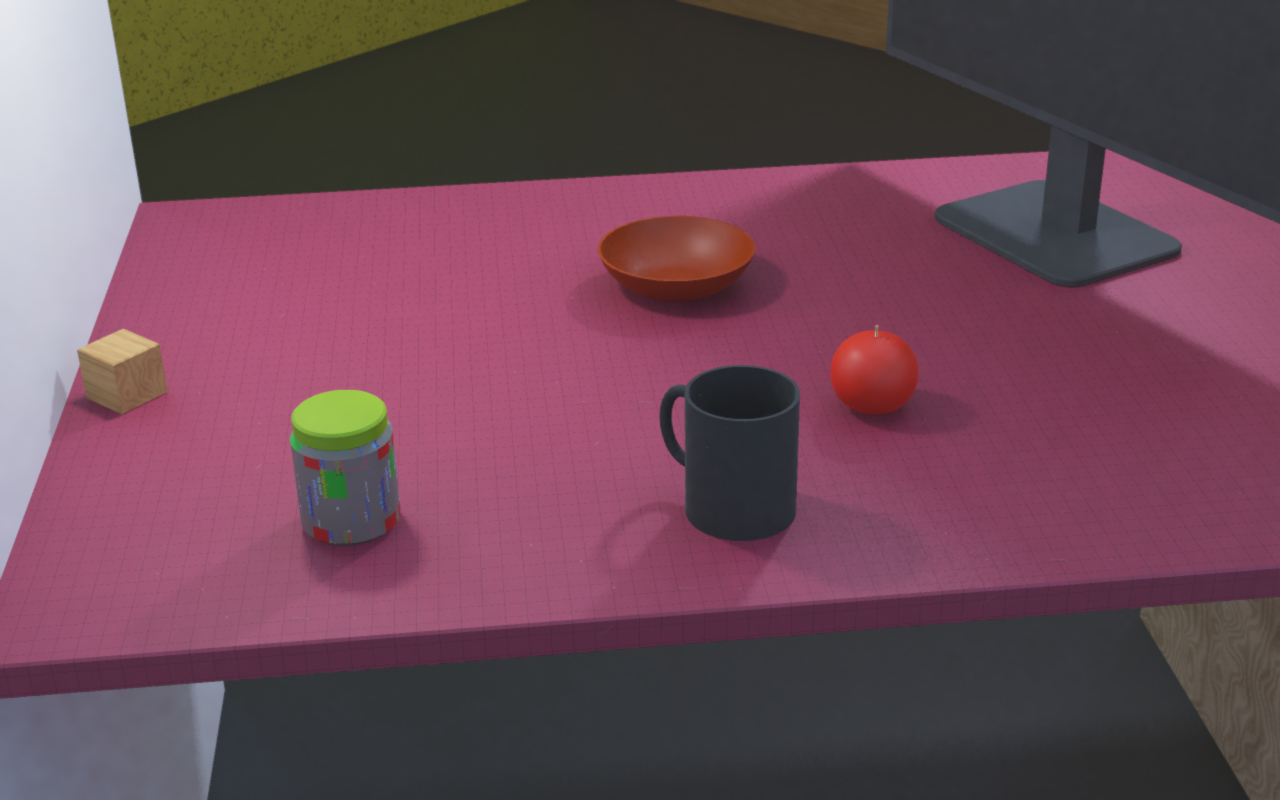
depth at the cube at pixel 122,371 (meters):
1.5
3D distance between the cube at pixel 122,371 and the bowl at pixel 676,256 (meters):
0.6
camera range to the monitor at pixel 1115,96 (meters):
1.7
